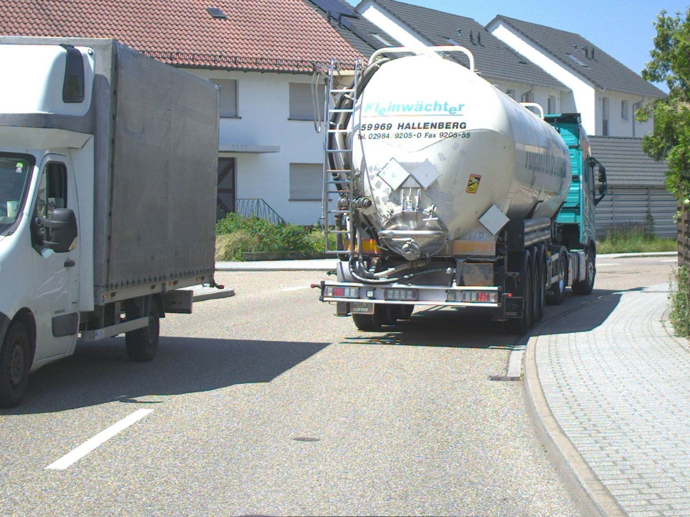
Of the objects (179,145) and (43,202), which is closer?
(43,202)

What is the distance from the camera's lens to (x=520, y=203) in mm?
19653

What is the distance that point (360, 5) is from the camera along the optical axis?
76224 millimetres

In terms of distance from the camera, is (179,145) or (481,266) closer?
(179,145)

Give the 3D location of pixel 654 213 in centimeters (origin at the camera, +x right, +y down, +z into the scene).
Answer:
(1299, -189, 6194)

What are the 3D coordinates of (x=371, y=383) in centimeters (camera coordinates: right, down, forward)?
(27, 123, 1461)

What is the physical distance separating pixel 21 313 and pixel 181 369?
12.5ft

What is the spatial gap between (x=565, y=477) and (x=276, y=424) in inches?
116

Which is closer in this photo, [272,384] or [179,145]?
[272,384]

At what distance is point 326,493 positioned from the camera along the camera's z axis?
8604mm

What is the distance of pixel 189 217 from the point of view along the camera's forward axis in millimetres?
16231

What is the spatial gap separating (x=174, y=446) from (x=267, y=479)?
1443mm

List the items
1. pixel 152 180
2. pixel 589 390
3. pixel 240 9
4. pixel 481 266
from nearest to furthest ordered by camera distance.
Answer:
pixel 589 390, pixel 152 180, pixel 481 266, pixel 240 9

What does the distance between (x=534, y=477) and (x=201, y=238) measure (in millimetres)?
8427

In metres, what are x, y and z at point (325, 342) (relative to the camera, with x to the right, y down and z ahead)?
(-0.26, 1.10, 19.36)

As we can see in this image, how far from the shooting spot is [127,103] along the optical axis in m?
13.8

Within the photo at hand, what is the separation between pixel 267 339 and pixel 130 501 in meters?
11.2

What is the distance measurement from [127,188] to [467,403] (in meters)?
3.74

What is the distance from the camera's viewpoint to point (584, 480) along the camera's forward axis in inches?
341

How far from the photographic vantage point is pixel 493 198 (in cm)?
1884

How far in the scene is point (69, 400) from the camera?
1264 cm

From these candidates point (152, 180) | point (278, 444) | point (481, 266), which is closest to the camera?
point (278, 444)

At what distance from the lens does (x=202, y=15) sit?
50.7 m
